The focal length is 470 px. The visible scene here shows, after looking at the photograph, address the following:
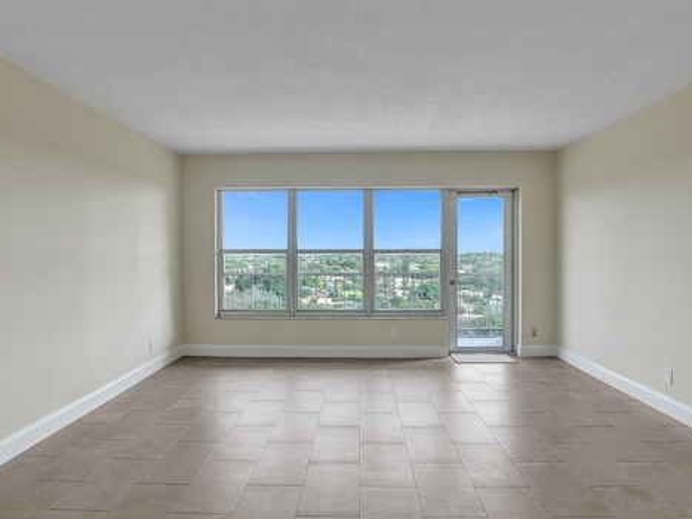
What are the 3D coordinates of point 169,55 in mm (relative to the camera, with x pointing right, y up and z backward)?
(-1116, 1285, -3005)

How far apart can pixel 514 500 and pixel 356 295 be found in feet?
12.5

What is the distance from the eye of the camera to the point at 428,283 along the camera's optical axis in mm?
6112

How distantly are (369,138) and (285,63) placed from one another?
2.16 m

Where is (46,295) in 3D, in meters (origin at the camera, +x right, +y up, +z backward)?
(-2.16, -0.27, -3.37)

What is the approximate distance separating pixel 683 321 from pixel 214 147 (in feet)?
16.2

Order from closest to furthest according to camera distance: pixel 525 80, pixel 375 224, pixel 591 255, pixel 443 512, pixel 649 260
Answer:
1. pixel 443 512
2. pixel 525 80
3. pixel 649 260
4. pixel 591 255
5. pixel 375 224

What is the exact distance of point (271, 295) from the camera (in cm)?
614

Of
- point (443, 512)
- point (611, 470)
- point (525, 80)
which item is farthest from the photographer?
point (525, 80)

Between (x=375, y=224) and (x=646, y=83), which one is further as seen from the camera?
(x=375, y=224)

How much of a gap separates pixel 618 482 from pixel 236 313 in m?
4.59

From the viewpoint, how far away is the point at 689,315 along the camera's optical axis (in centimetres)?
356

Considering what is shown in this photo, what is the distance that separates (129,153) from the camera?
15.3 feet

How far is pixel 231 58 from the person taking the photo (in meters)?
3.04

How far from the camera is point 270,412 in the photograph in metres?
3.85

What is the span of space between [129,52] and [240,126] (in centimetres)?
172

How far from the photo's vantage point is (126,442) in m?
3.25

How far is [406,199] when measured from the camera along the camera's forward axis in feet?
20.1

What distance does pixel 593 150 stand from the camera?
504 centimetres

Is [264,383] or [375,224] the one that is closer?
[264,383]

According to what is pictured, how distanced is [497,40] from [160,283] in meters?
4.26

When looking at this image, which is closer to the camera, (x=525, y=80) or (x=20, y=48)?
(x=20, y=48)

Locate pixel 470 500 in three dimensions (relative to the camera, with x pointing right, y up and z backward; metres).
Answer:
(0.66, -1.29, -2.47)
